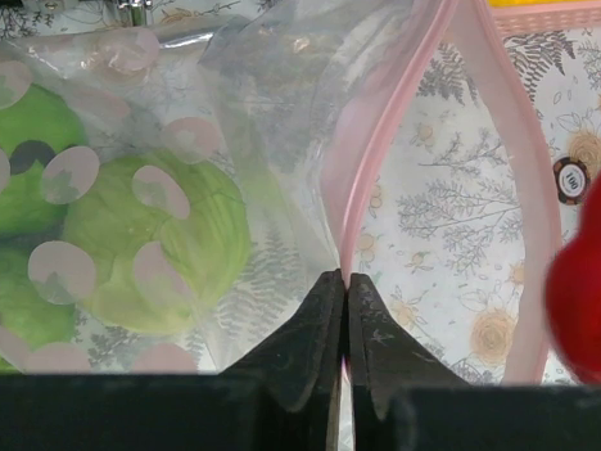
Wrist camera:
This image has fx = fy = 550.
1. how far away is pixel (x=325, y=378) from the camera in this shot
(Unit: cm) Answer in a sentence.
In this image, the depth of pixel (x=325, y=378) is roughly 8.1cm.
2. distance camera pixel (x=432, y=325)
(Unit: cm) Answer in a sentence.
In camera coordinates, pixel (x=432, y=325) has a depth of 39.8cm.
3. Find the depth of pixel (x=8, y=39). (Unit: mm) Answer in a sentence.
Pixel (x=8, y=39) appears at a camera distance of 333mm.
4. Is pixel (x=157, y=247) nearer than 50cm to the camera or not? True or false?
True.
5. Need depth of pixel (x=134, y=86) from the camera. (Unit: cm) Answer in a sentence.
The estimated depth of pixel (x=134, y=86) from the camera is 34.4cm.
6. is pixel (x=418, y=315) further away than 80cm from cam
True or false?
False.
